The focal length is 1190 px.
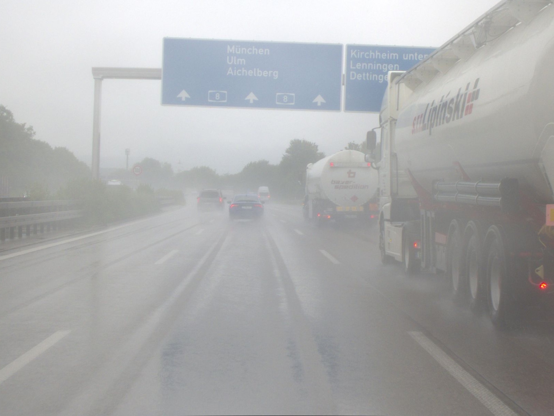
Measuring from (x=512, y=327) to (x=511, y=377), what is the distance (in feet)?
1.36

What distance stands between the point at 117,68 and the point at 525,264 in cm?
5668

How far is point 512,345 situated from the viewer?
998 cm

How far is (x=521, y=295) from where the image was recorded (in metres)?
12.3

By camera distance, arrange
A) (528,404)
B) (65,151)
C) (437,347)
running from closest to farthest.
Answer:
(528,404) < (437,347) < (65,151)

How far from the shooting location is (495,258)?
1018 centimetres

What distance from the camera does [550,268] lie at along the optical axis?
1002 centimetres

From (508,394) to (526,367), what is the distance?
0.90 ft

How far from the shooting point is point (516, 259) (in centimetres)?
1000

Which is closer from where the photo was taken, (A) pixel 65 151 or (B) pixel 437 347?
(B) pixel 437 347

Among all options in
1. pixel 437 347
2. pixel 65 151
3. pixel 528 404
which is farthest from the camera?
pixel 65 151

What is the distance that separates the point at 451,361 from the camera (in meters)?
10.5

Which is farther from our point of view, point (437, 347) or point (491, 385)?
point (437, 347)

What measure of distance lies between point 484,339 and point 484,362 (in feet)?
0.62

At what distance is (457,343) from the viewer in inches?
396

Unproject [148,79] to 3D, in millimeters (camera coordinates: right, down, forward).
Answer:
(-7106, -7033, 65361)

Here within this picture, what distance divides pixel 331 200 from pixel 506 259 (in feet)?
126

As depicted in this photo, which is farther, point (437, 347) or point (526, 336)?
point (437, 347)

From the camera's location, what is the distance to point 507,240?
394 inches

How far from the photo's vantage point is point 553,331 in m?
9.90

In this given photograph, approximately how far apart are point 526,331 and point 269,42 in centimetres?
5674

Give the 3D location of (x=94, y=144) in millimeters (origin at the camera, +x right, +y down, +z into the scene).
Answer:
(-10036, -3486, 65263)

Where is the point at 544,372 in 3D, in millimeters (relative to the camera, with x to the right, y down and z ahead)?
(2234, 1361, 9898)
